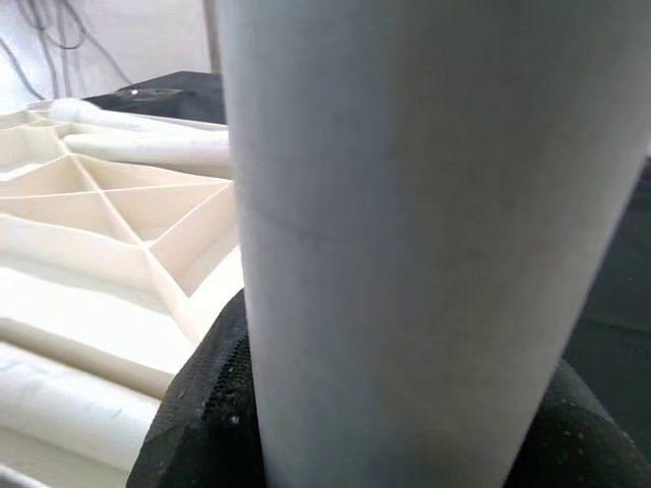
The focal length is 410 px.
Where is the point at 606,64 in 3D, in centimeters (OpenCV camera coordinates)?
(2.5, -1.6, 3.7)

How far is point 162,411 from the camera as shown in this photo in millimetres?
61

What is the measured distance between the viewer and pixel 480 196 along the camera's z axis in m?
0.042

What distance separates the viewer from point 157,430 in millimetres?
57

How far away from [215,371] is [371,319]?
0.027 meters

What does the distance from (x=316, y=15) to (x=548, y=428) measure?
0.203 feet

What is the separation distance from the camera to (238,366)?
2.42 inches

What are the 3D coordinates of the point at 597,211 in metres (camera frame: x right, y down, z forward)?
(0.030, -0.003, 0.045)

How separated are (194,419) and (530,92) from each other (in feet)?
0.182

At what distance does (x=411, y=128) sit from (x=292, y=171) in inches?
0.55

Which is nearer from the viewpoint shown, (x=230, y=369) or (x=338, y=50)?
(x=338, y=50)

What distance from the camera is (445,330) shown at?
0.160 ft

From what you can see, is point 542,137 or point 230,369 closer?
point 542,137

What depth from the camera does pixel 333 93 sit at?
1.60 inches

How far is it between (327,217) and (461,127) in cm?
1.7

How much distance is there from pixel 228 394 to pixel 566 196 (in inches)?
1.94

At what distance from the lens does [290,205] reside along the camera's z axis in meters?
0.048

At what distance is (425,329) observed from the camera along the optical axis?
0.160 feet

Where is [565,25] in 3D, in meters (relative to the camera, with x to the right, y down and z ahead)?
(0.020, -0.018, 0.035)

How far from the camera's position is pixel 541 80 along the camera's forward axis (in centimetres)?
3.7
